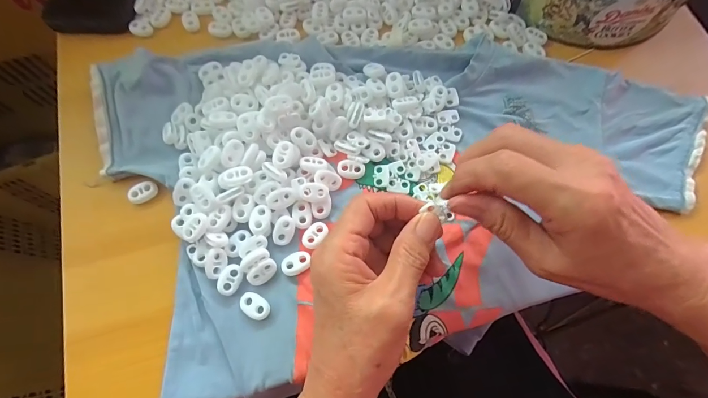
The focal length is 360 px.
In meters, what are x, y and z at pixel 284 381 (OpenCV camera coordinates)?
(-0.048, 0.125, 0.246)

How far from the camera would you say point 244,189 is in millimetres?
278

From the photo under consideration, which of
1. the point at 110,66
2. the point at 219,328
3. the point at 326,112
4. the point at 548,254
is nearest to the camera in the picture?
the point at 548,254

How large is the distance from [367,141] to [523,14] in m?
0.20

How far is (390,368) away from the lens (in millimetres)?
196

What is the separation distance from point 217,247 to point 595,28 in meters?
0.37

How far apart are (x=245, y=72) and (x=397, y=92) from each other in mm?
128

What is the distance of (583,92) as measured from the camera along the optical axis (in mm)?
315

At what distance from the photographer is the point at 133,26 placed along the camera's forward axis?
13.31 inches

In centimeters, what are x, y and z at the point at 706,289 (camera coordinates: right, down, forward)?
(18.1, 4.7, 18.4)

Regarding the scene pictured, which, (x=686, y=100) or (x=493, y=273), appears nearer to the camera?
(x=493, y=273)

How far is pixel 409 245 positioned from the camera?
0.21 meters

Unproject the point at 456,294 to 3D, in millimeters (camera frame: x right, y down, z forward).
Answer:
(75, 70, 263)

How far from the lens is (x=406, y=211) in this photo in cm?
22.5

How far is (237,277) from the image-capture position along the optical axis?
26.3cm

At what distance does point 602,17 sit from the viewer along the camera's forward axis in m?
0.31

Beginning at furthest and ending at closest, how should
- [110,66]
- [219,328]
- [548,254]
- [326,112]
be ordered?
[110,66] > [326,112] > [219,328] > [548,254]

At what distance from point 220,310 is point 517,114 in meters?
0.29

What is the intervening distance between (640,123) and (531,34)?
0.406ft

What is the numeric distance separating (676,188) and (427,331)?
0.23m

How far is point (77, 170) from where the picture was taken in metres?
0.30

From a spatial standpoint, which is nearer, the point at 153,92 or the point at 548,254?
the point at 548,254

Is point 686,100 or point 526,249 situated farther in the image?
point 686,100
